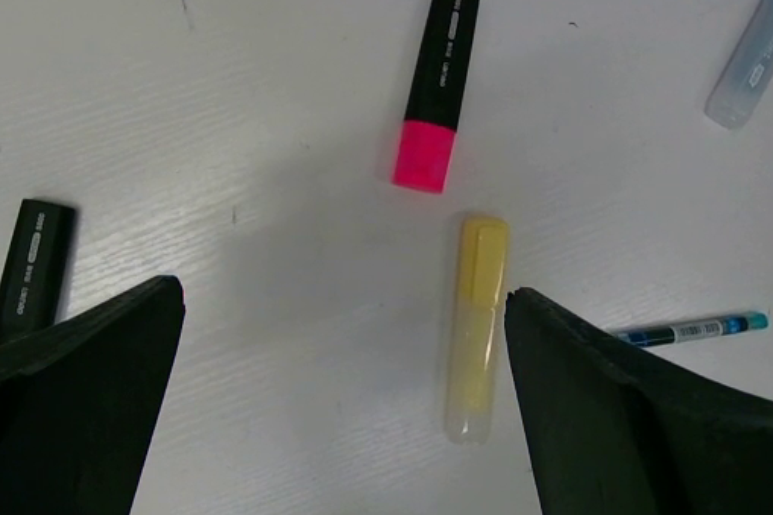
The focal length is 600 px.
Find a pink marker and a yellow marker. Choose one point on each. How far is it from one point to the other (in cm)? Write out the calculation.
Pink marker: pixel (433, 108), depth ~ 29.6 cm
Yellow marker: pixel (483, 245), depth ~ 30.4 cm
Offset in the image plane ~ 7.3 cm
Depth offset = 30.4 - 29.6 = 0.8 cm
Total distance = sqrt(offset in the image plane**2 + depth offset**2) = sqrt(7.3**2 + 0.8**2) = 7.3 cm
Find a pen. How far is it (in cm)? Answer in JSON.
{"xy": [726, 325], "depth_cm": 33.2}
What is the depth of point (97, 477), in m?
0.106
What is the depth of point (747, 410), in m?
0.072
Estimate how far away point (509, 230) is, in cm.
31.7
